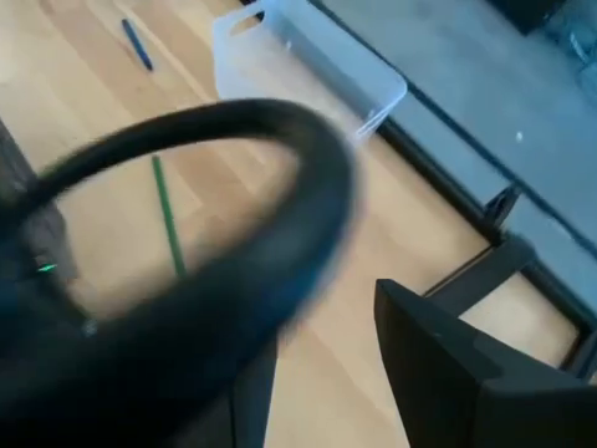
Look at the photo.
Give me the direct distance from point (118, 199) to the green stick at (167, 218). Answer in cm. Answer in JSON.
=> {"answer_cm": 4.9}
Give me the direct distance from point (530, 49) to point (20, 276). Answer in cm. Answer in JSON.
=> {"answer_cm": 282.9}
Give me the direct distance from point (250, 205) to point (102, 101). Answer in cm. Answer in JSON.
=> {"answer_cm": 19.9}
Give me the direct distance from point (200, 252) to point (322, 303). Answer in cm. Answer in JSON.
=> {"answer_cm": 12.6}
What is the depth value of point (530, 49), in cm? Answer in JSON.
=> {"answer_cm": 234.2}
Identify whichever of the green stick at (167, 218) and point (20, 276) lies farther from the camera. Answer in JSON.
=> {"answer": "green stick at (167, 218)"}
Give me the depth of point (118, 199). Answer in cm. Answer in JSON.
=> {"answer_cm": 38.7}
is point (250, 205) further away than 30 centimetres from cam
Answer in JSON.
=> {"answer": true}
